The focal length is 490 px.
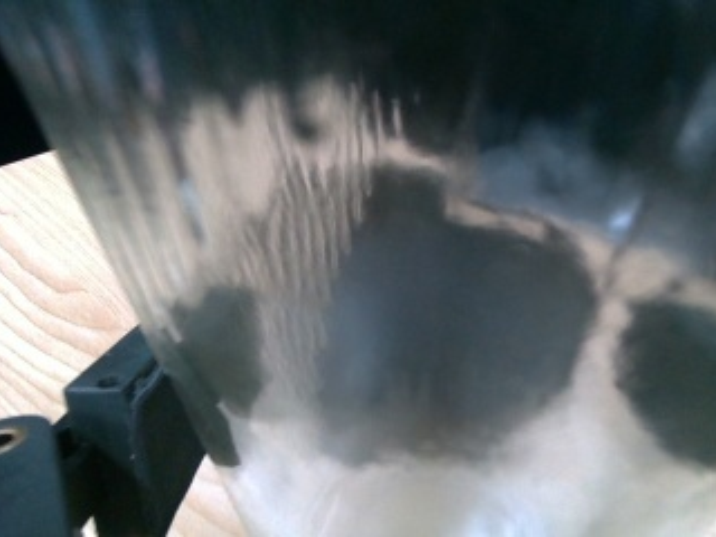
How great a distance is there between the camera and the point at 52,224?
15.52 inches

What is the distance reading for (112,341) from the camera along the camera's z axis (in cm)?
30.3

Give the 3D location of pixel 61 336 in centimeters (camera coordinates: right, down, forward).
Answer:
(-18.0, 4.2, 30.7)

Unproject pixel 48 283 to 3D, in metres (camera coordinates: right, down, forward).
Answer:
(-0.211, 0.010, 0.344)

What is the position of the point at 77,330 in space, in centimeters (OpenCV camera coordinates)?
(-17.3, 3.8, 31.1)

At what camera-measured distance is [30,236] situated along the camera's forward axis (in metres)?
0.383

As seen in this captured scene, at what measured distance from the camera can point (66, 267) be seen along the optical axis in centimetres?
35.6

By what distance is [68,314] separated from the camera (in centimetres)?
32.1

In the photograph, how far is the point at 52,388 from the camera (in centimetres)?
27.8

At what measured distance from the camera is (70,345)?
0.302 m

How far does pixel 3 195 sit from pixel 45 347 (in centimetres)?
19.9

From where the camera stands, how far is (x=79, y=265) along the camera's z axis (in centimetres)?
35.7

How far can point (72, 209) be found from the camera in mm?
410
